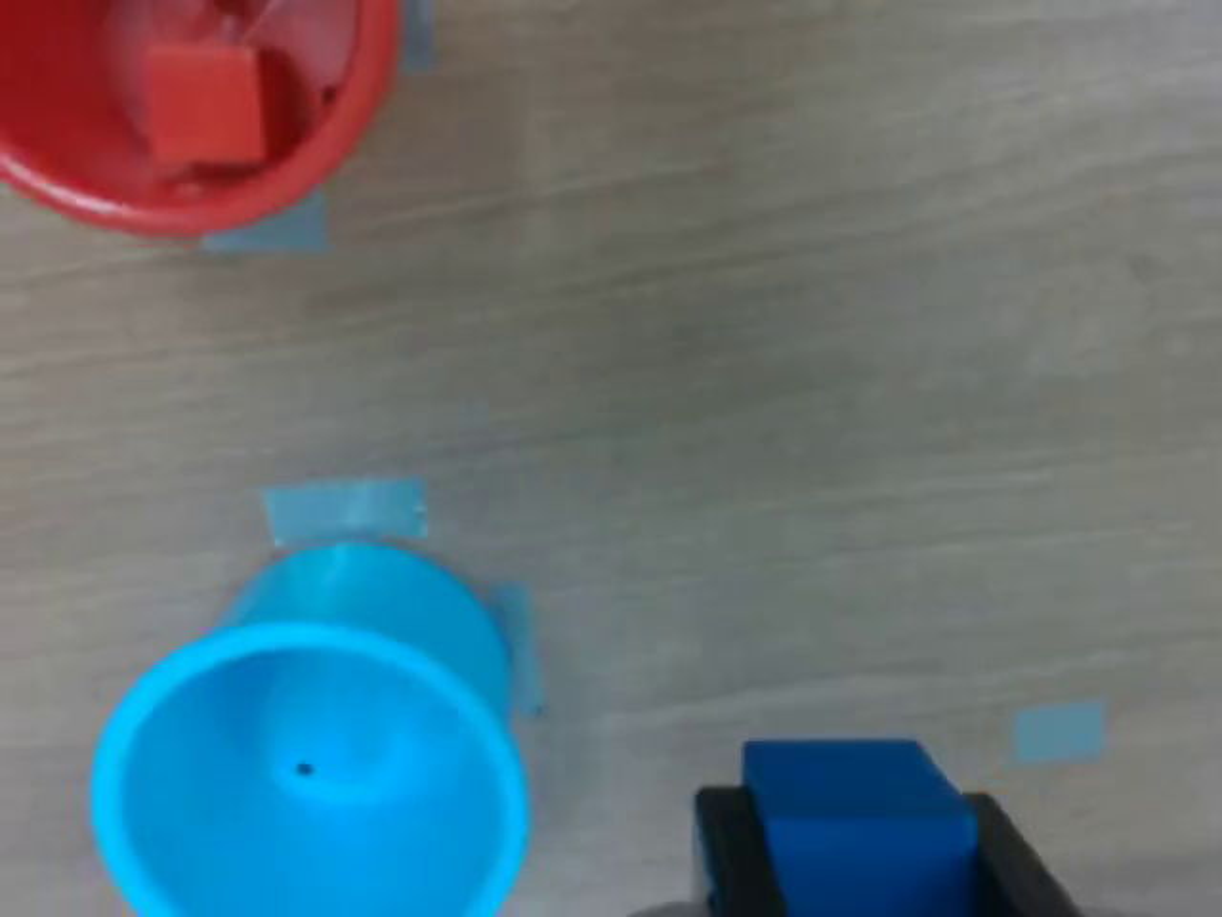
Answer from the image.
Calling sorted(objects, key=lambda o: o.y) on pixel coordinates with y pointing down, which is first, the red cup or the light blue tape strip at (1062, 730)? the red cup
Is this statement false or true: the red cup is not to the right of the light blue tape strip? true
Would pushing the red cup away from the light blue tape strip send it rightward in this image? no
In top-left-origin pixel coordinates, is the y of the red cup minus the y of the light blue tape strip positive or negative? negative
